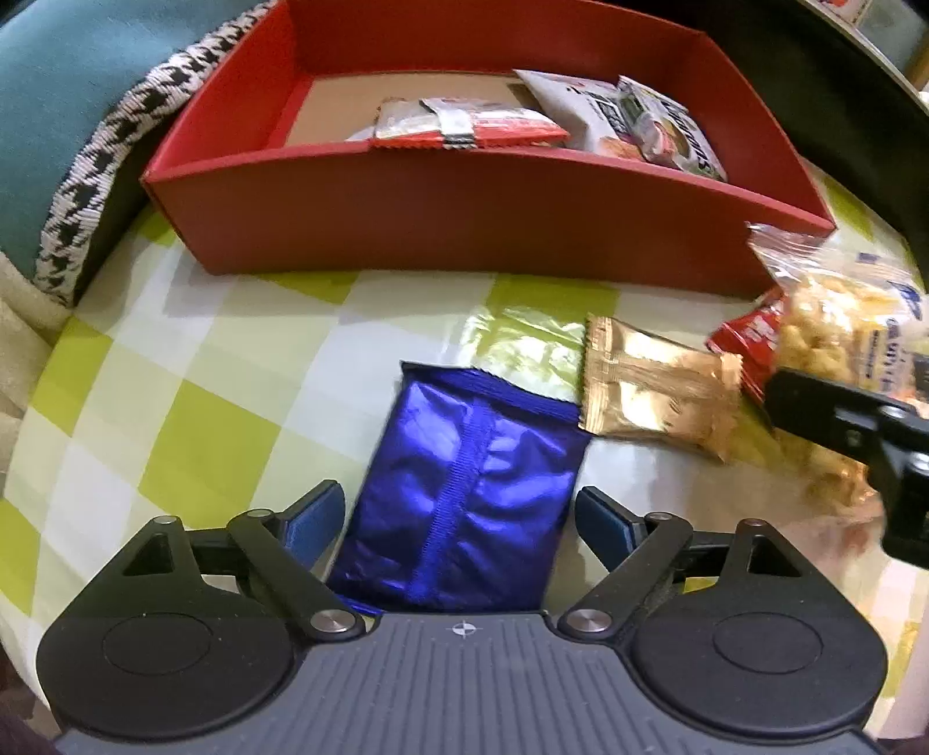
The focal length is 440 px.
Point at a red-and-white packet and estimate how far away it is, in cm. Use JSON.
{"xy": [464, 125], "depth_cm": 11.9}
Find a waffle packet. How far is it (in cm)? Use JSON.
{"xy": [830, 325], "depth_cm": 9.1}
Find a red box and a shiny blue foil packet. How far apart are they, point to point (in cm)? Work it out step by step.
Red box: at (464, 220), depth ≈ 15.1 cm
Shiny blue foil packet: at (464, 493), depth ≈ 13.9 cm
Offset across the image ≈ 9.6 cm
Depth offset = 15.1 − 13.9 = 1.2 cm
Total distance = √(offset across the image² + depth offset²) = √(9.6² + 1.2²) = 9.7 cm
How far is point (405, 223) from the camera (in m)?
0.152
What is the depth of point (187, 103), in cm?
13.9
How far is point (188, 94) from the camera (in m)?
0.134
